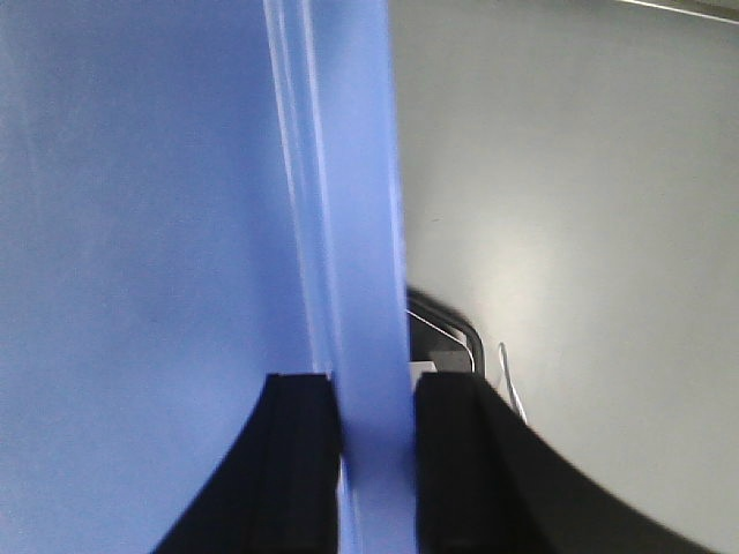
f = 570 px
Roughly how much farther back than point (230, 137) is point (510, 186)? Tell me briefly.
by 78.1 centimeters
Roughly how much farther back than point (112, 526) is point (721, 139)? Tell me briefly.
by 80.5 centimeters
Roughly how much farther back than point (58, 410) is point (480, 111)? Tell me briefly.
by 74.1 centimeters
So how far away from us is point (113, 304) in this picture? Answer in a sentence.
Its depth is about 17.8 centimeters.
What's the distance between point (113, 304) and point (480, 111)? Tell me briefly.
Approximately 82.9 centimeters.
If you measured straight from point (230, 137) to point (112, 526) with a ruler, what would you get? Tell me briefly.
About 13.5 centimeters.
